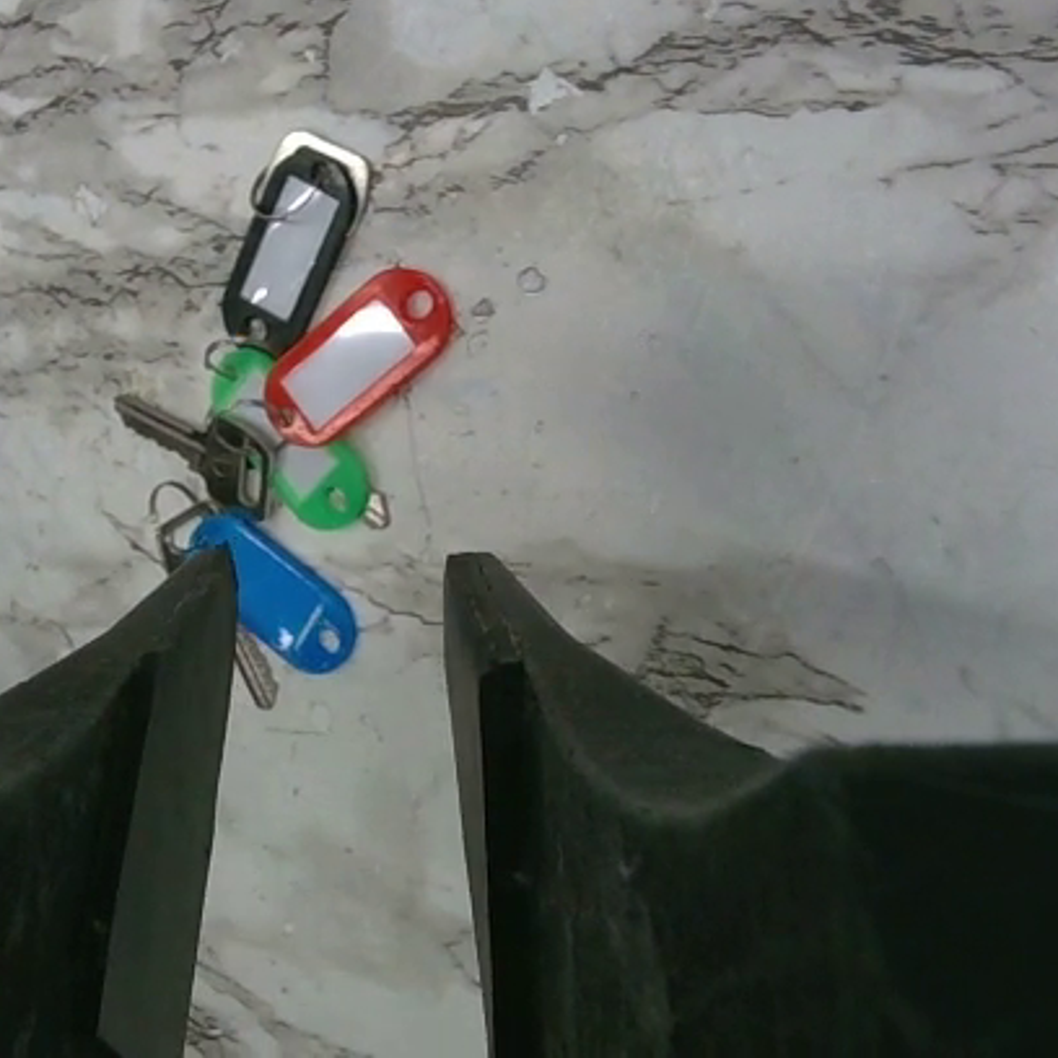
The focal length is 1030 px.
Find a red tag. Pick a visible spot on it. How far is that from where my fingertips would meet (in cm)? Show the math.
Where the fingertips would meet: pixel (339, 566), depth ≈ 14.9 cm
Red tag: pixel (390, 330), depth ≈ 21.9 cm
Forward = object depth − fingertip depth = 21.9 − 14.9 = 7.0 cm
Right of the fingertips ≈ 0.8 cm
Down from the fingertips ≈ -4.2 cm
Total distance = √(forward² + right² + down²) = √(7.0² + 0.8² + (-4.2)²) = 8.2 cm
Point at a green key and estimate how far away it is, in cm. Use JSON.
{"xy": [320, 486], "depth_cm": 23.2}
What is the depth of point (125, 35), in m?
0.248
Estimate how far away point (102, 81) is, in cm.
25.3
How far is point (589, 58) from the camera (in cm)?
19.6
